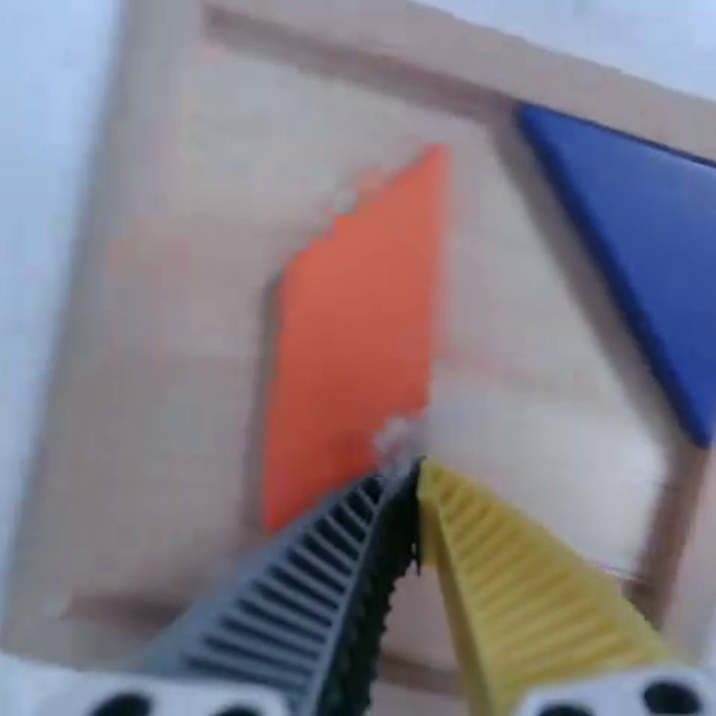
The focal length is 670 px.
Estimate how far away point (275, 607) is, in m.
0.09
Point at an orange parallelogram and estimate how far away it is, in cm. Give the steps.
Location: (357, 343)
Opposite edges: (273, 330), (432, 345)
Span in pixels = sqrt((432 - 273)**2 + (345 - 330)**2) = 160 px
True span ~ 2.8 cm
Depth = focal length * true span / span in pixels = 670 * 2.8 / 160 = 11.7 cm
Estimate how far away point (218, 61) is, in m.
0.12
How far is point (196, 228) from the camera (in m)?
0.12
